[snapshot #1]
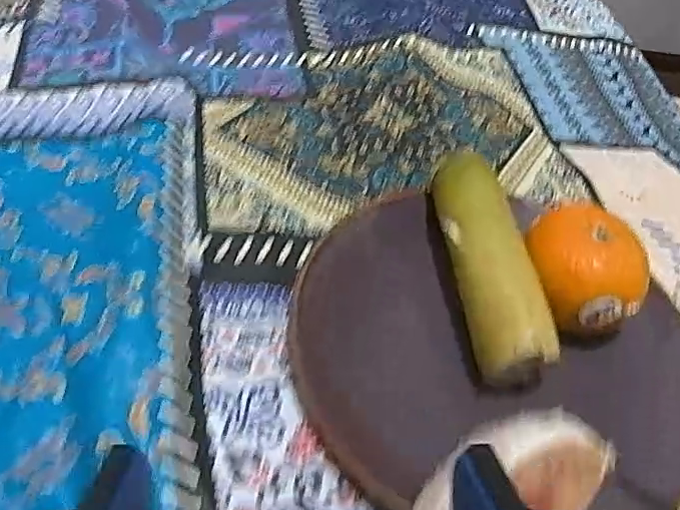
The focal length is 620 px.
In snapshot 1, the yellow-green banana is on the right.
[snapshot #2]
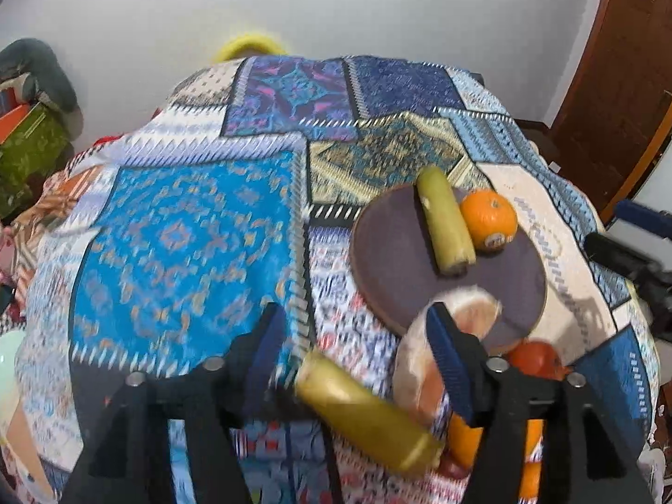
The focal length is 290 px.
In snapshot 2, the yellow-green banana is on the right.
